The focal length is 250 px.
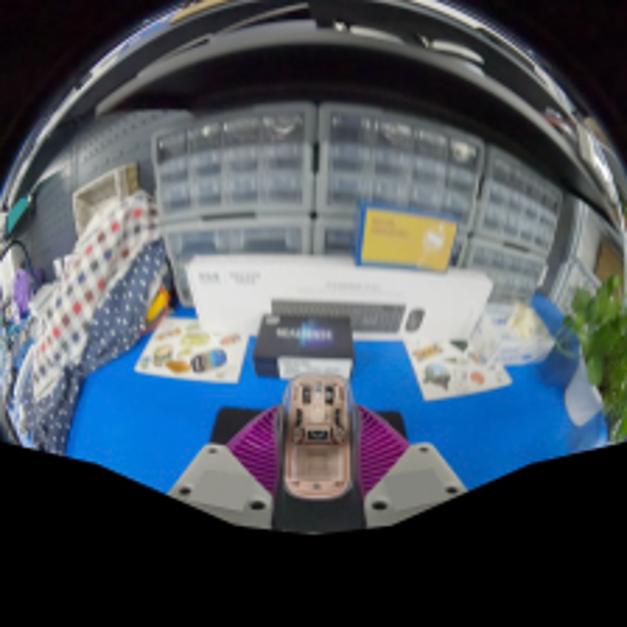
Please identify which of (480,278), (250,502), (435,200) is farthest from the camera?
(480,278)

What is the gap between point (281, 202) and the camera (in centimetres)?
36.5

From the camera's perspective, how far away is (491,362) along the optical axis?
1.226 ft

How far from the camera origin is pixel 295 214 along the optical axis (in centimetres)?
37.5

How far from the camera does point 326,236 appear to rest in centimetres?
39.2

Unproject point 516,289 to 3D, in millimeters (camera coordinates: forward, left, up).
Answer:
(441, -496, 56)

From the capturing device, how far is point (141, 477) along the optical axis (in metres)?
0.20

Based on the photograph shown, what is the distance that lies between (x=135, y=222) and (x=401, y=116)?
1.753 ft

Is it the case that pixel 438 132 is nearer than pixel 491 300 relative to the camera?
Yes

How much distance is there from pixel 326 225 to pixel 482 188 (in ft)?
0.98

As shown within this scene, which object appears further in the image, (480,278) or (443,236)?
(480,278)

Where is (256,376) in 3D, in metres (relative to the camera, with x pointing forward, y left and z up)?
(0.369, 0.091, -0.100)

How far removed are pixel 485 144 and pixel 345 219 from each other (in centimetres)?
30.5

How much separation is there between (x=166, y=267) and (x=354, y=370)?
16.77 inches

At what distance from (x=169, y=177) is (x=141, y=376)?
1.164 ft

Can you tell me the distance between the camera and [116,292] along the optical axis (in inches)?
13.55

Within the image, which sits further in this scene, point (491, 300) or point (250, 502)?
point (491, 300)

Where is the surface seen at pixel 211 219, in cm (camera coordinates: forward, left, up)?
(38.0, 17.9, 16.2)

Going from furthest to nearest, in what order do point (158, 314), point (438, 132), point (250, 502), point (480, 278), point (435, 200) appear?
point (158, 314) → point (480, 278) → point (435, 200) → point (438, 132) → point (250, 502)

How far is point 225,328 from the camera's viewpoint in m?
0.43

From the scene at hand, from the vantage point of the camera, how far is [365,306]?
39.7 centimetres

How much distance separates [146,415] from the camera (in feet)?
0.94

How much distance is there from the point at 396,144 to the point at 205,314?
432 mm
